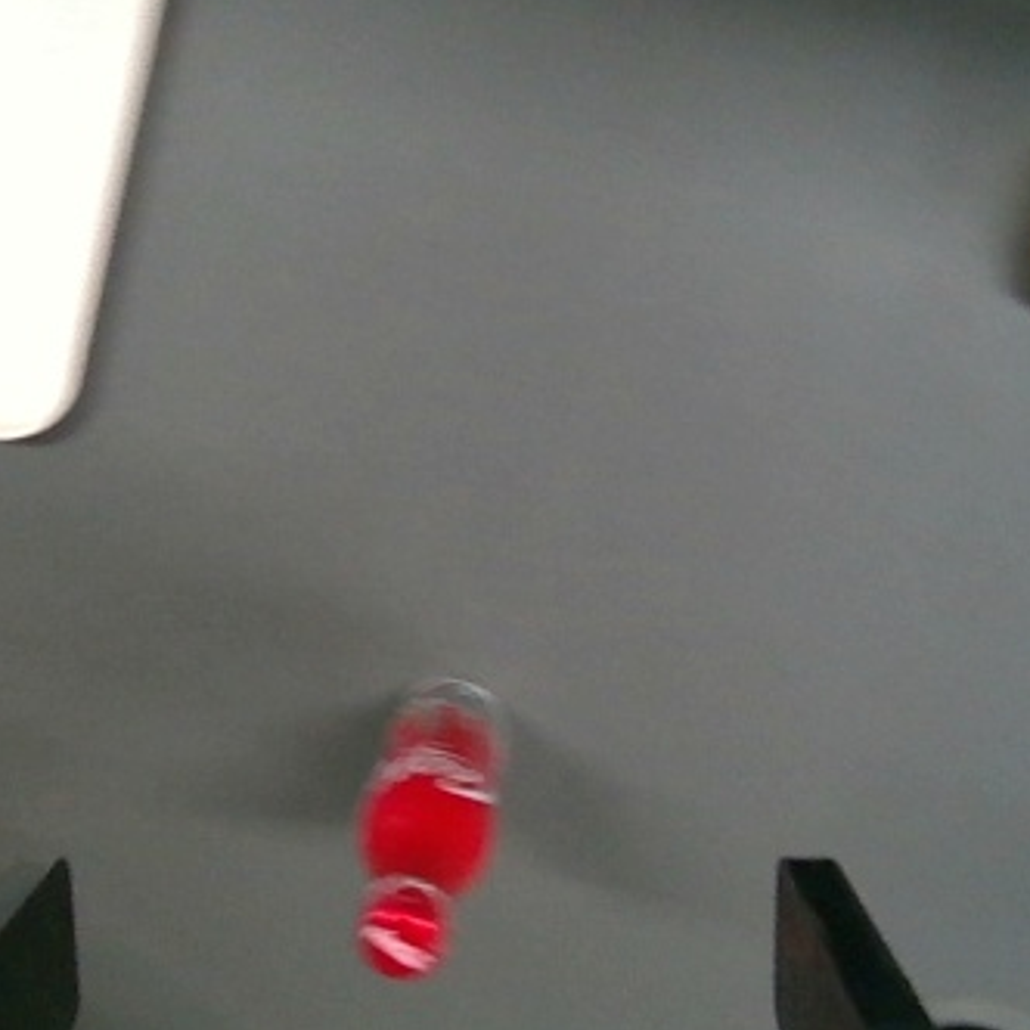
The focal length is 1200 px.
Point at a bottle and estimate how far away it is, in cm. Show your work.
Pixel: (432, 789)
Opposite edges: (362, 822), (495, 836)
Size in the image = √((495 - 362)² + (836 - 822)²) = 134 px
Real size ≈ 5.3 cm
Depth = focal length · real size / size in the image = 1200 · 5.3 / 134 = 47.5 cm
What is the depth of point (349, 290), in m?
0.55
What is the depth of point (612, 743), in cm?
58.4
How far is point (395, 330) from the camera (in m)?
0.55
